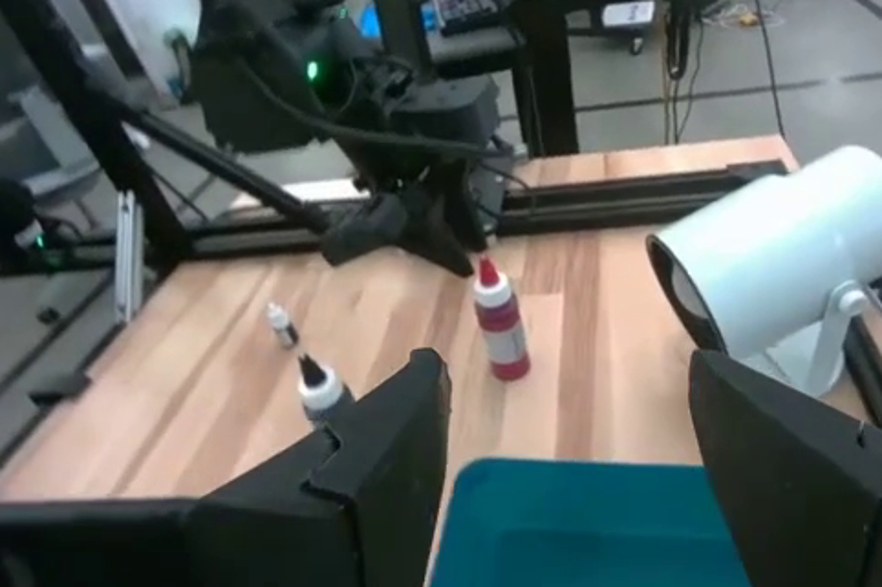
Estimate how far the placed bottle at 498,311 sits to the left or right of the gripper tips.
A: 0.9in to the left
B: 0.9in to the right
A: 0.9in to the left
Check: the white cylinder at 811,231 lies to the left of the end effector?
A: Yes
B: No
B: No
Measured only along the gripper's pointing direction, how far away from the fingertips is the placed bottle at 498,311?
A: 5.1in
B: 20.2in
C: 8.1in
D: 12.8in
D: 12.8in
